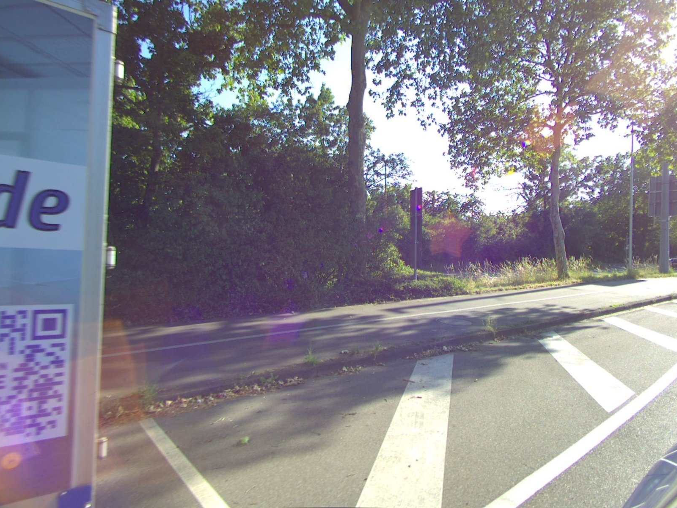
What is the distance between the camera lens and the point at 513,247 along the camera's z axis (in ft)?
131

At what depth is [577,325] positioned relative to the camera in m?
9.03

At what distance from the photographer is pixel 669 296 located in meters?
14.2

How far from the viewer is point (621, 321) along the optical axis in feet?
31.0

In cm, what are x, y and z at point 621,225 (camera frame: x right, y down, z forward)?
(3652, -360, 5458)

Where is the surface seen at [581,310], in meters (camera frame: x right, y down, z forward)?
(5.82, 1.31, 10.14)

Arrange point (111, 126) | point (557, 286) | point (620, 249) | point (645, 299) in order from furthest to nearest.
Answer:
point (620, 249)
point (557, 286)
point (645, 299)
point (111, 126)

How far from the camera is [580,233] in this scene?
42.3 m

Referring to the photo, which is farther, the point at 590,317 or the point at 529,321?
the point at 590,317

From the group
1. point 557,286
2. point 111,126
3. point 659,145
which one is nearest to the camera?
point 111,126

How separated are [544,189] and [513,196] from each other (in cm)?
315

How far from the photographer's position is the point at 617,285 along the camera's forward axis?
16797 millimetres

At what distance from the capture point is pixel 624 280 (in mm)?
18893

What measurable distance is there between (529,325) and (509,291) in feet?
17.4

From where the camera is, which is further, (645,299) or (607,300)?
(645,299)

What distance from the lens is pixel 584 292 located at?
45.3 ft

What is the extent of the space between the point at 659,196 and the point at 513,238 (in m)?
14.7

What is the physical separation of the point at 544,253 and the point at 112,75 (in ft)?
143

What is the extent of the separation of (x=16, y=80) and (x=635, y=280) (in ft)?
76.5

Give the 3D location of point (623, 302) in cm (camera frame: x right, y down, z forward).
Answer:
(808, 131, 1199)

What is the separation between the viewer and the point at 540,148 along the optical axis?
18856 mm

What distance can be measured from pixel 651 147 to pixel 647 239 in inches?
1739

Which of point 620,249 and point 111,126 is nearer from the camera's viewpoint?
point 111,126
